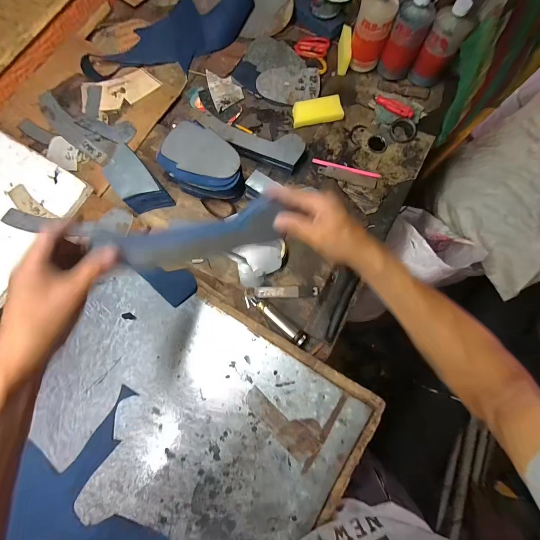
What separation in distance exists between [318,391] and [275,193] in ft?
1.07

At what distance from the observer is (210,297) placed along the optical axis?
0.51m

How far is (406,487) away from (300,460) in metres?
1.17

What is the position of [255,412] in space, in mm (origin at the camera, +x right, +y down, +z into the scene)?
(-24, 239, 453)

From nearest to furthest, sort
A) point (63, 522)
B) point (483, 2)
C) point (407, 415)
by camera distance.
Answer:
point (63, 522), point (483, 2), point (407, 415)

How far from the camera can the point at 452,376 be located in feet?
1.08

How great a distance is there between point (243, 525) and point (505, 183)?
978mm

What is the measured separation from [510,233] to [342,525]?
2.572 feet

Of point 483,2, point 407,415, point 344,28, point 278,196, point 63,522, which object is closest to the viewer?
point 278,196

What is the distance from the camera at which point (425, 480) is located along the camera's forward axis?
1.18 meters

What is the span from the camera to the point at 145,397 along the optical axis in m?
0.47

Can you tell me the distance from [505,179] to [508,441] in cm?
72.9

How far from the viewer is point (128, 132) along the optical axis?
60.7 cm

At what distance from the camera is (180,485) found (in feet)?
1.43

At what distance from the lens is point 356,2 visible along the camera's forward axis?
58.9 centimetres

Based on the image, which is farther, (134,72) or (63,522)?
(134,72)

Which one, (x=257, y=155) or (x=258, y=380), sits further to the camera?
(x=257, y=155)

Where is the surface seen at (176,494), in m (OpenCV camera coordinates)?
(-0.150, 0.359, 0.433)

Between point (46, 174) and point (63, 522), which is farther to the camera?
point (46, 174)

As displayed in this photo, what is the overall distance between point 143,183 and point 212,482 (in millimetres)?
541

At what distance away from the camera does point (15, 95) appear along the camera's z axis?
62.2cm

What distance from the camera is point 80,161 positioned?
0.59 meters

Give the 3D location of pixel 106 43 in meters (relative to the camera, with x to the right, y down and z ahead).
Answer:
(-0.403, -0.561, 0.668)
